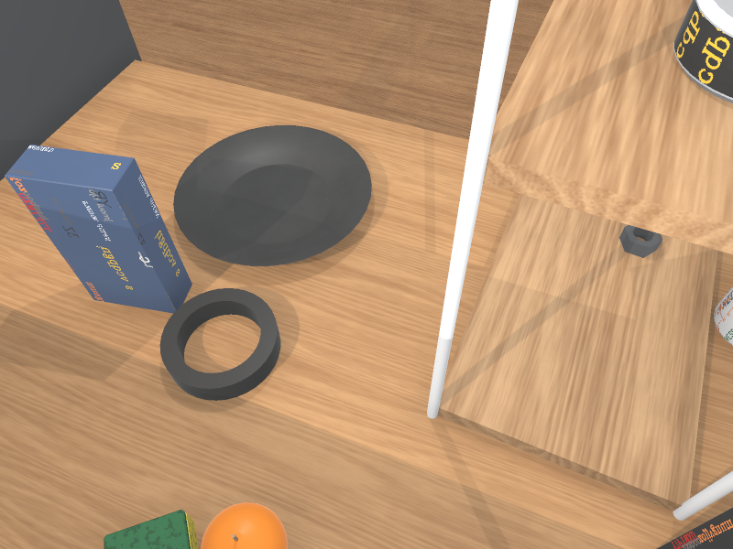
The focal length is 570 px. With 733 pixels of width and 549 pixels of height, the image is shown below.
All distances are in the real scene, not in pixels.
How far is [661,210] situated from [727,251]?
33mm

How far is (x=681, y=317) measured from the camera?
52.6cm

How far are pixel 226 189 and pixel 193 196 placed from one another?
0.040 m

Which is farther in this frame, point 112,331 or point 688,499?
point 112,331

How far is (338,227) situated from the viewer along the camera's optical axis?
1.977ft

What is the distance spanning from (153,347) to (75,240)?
0.121 metres

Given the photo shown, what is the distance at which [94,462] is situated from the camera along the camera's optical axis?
0.473 metres

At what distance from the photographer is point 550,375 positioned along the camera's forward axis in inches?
19.43

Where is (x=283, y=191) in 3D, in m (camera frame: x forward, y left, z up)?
(0.653, 0.095, 0.095)

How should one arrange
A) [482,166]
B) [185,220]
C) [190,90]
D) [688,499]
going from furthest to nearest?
1. [190,90]
2. [185,220]
3. [688,499]
4. [482,166]

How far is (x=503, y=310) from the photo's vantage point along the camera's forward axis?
0.535m

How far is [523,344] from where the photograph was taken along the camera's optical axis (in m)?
0.513

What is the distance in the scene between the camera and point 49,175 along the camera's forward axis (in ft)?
1.424

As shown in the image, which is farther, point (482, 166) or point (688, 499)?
point (688, 499)

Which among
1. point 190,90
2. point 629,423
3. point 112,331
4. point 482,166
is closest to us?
point 482,166

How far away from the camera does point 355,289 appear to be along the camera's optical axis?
1.880 ft

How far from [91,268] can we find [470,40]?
232.4cm

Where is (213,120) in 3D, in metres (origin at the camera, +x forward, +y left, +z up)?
(0.740, 0.199, 0.201)

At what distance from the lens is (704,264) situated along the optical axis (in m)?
0.561

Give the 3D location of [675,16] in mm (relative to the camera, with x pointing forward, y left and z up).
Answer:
(323, -176, 147)

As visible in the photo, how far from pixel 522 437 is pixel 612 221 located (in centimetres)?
26.8

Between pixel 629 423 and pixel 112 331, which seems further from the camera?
pixel 112 331

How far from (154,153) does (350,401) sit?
1.360ft
